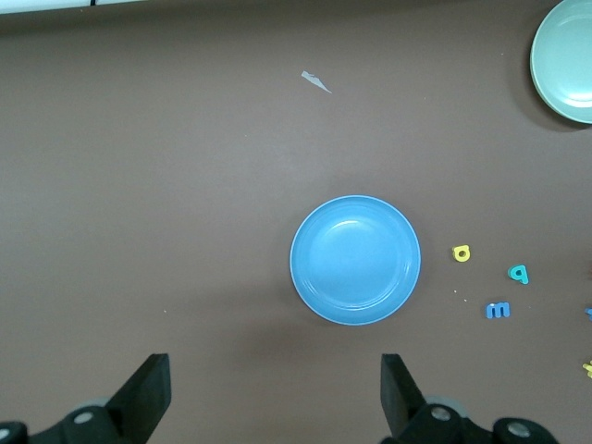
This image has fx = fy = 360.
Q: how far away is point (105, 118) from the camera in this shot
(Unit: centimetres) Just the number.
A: 54.8
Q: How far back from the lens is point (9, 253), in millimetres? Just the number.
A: 555
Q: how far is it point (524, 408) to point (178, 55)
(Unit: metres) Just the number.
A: 0.787
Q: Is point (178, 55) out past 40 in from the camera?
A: No
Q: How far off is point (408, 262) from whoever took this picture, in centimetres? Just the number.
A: 55.2
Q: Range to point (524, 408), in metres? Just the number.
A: 0.579
